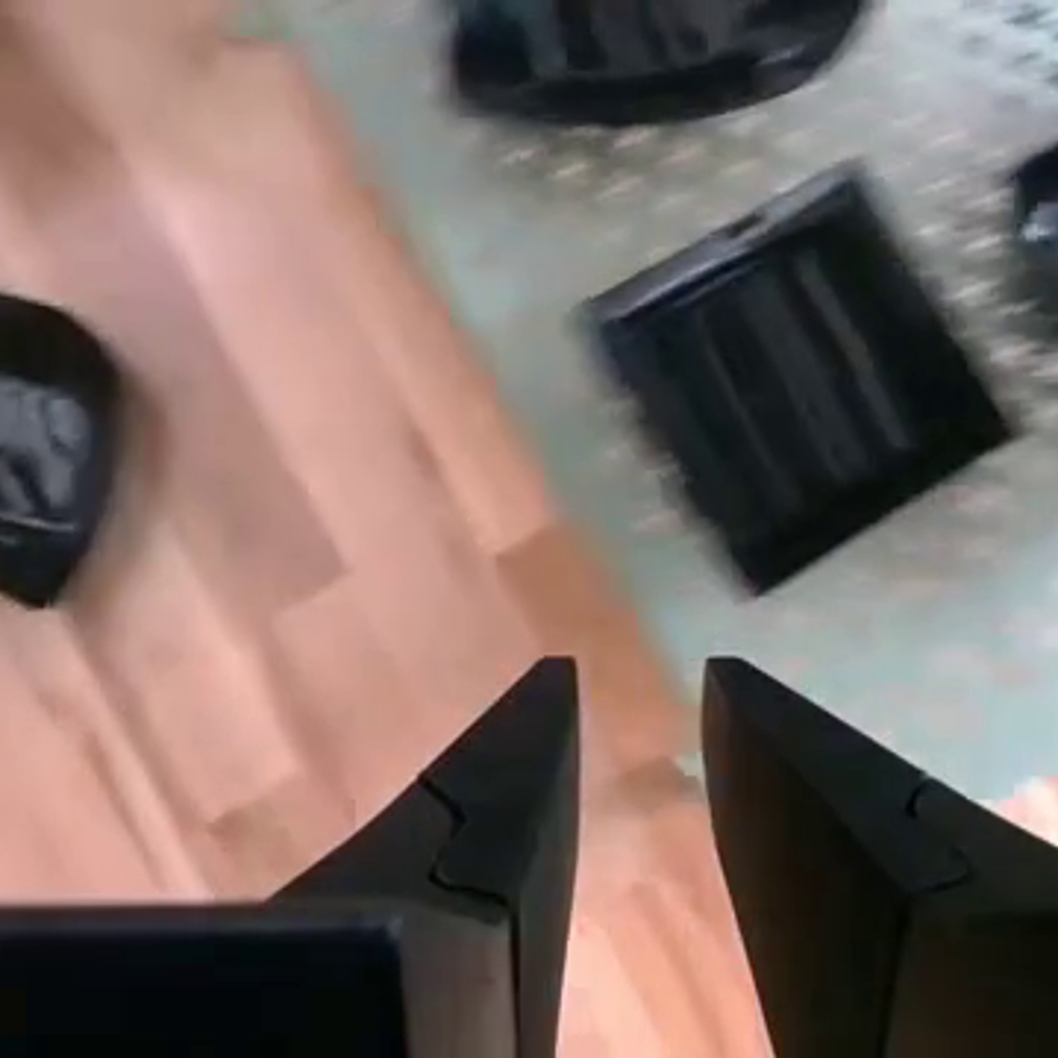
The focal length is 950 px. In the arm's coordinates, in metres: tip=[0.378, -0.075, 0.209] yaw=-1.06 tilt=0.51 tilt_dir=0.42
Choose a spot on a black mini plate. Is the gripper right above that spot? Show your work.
Black mini plate: at (789, 362)
Spot straight below the gripper: (555, 680)
Gap right in the picture ≈ 0.039 m
Gap up in the picture ≈ 0.064 m
Picture right, in the arm's axes = (cos(yaw), sin(yaw)) = (cos(-1.06), sin(-1.06)) = (0.489, -0.872)
Picture up, in the arm's axes = (-sin(yaw), cos(yaw)) = (0.872, 0.489)
Move = gap right × picture right + gap up × picture up = 0.039 × (0.489, -0.872) + 0.064 × (0.872, 0.489) = (0.075, -0.003) m
New position = tip + move = (0.378, -0.075) + (0.075, -0.003) = (0.453, -0.078) m
Distance to move = √(0.075² + (-0.003)²) = 0.075 m
Lined up (within 0.02 m)? 0.075 ≥ 0.02, so no
